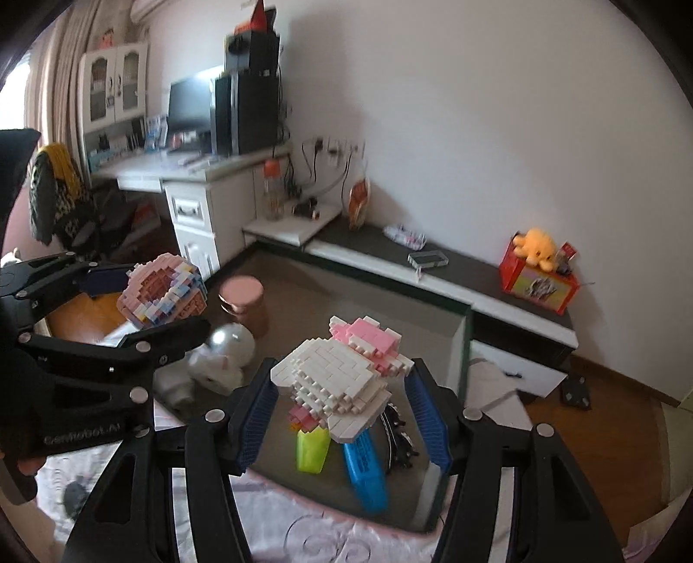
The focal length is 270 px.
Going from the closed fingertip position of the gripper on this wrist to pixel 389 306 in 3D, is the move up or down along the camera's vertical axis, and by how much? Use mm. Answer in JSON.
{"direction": "up", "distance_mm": 25}

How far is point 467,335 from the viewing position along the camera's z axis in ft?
0.803

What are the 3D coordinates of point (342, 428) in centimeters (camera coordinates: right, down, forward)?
(0.1, 4.4, 8.2)

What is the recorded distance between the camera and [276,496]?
0.159m

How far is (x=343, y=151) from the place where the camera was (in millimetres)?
1054

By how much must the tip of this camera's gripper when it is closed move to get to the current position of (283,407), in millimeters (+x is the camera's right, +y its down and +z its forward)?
(-51, 59, 85)

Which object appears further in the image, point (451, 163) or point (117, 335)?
point (451, 163)

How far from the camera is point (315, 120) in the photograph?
1.013m

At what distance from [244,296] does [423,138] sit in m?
1.001

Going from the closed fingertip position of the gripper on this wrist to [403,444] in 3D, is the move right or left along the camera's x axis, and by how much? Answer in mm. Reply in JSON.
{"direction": "right", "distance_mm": 49}

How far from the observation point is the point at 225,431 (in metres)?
0.067

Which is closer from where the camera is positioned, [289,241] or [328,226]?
[289,241]

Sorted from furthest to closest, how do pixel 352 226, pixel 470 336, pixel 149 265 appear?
pixel 352 226, pixel 470 336, pixel 149 265

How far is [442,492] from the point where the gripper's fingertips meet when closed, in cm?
11.2

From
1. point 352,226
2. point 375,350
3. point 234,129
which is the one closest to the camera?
point 375,350

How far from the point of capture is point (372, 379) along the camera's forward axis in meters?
0.092

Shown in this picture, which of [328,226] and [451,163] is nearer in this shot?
[451,163]

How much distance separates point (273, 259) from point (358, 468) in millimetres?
264

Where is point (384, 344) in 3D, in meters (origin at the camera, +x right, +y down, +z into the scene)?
(0.017, 0.019, 0.103)

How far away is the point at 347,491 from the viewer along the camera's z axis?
165 millimetres

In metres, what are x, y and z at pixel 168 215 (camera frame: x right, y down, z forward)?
(-1.467, -0.695, 1.851)

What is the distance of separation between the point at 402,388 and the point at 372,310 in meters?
0.107

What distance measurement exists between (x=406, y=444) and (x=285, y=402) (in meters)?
0.109

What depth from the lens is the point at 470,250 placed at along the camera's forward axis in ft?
3.579

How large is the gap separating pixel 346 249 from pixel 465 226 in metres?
0.530

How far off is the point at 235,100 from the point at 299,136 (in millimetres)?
390

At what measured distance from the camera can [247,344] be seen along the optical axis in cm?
22.5
